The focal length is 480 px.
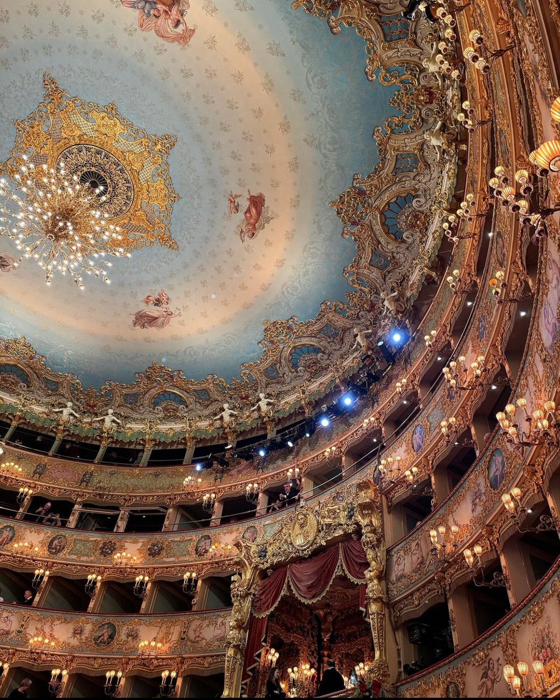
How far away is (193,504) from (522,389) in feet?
45.0

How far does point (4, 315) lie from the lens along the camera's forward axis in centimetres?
1880

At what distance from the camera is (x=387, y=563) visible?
10.8 m

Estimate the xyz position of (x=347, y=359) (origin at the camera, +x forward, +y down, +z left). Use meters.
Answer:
(17.39, 0.35, -2.41)

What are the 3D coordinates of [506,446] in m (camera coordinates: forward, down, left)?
(7.99, 1.60, -3.74)

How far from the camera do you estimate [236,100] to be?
48.7 feet

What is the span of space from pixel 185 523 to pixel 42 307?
394 inches

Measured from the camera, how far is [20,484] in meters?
17.7

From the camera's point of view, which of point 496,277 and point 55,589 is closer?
point 496,277

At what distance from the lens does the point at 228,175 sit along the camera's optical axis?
1630 cm

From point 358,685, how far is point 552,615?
4.43 m

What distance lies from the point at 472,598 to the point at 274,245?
39.3 ft

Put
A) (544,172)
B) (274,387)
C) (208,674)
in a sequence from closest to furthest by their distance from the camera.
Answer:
(544,172) → (208,674) → (274,387)

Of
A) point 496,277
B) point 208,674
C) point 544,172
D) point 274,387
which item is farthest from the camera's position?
point 274,387

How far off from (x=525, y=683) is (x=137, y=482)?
51.9ft

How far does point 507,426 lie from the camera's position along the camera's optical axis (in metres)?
6.77

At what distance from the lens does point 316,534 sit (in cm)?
1266

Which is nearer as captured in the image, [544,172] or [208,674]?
[544,172]

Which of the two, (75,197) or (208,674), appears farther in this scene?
(75,197)

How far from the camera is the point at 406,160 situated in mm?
13906

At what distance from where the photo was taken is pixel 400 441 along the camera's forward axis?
41.4ft

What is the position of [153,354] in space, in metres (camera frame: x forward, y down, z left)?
(19.91, 0.18, 5.19)

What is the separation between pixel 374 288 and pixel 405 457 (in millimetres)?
6173
